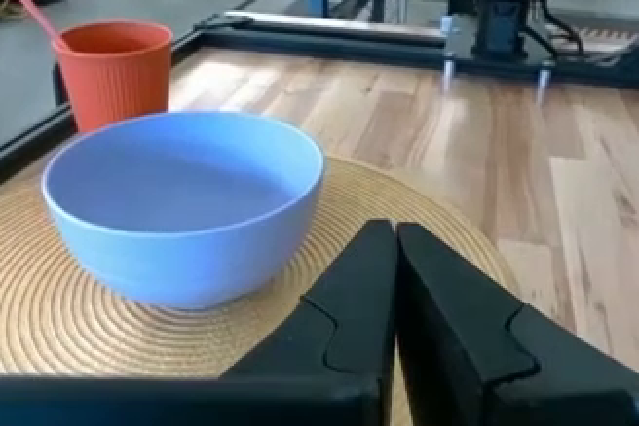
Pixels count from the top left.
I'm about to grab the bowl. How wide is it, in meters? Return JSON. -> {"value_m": 0.125}
